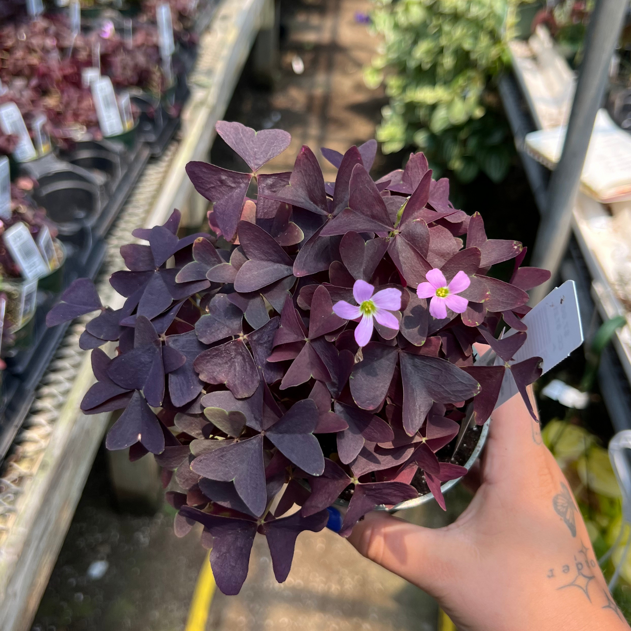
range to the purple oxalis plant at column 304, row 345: 13.3 in
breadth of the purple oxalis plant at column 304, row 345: 7.4 in
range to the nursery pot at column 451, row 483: 16.3 in
